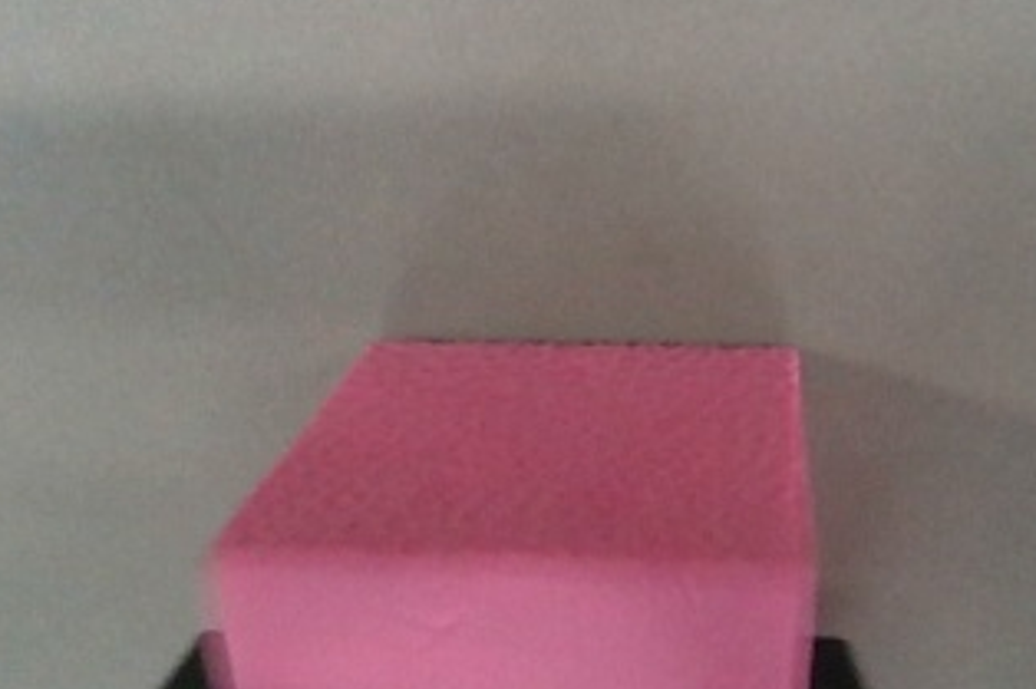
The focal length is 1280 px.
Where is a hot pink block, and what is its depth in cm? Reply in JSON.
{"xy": [513, 595], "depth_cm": 12.0}
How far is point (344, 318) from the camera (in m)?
0.18
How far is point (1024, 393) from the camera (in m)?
0.17
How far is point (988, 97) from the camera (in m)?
0.16
